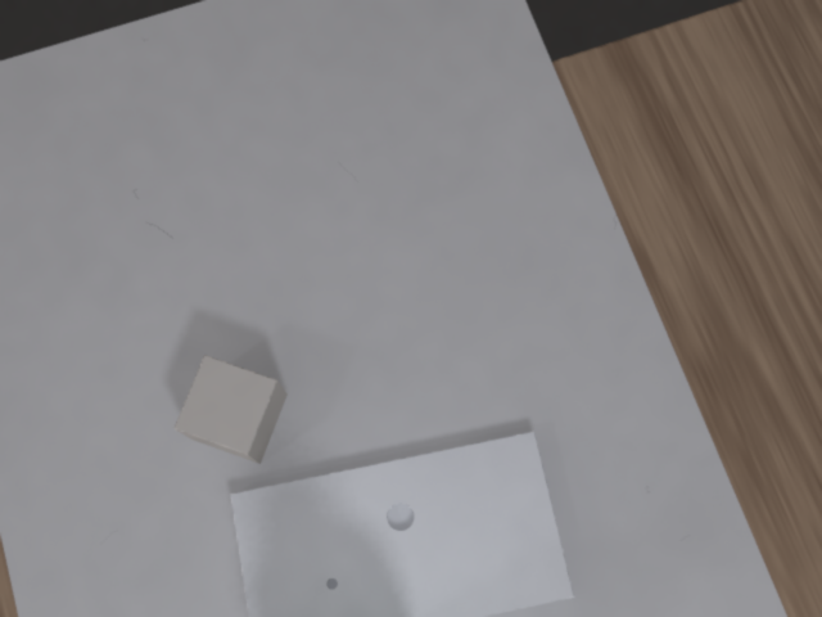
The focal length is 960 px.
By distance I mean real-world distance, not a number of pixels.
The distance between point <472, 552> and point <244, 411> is 4.8 inches.
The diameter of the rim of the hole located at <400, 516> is 0.5 inches.
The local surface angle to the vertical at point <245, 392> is 90°.
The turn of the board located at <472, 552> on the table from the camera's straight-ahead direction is 80°.
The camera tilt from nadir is 16°.
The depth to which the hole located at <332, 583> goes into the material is 0.2 inches.
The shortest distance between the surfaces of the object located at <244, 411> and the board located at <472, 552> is 0.5 inches.
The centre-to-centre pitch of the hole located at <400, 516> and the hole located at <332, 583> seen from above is 1.7 inches.
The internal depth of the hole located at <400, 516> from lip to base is 0.2 inches.
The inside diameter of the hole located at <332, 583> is 0.2 inches.
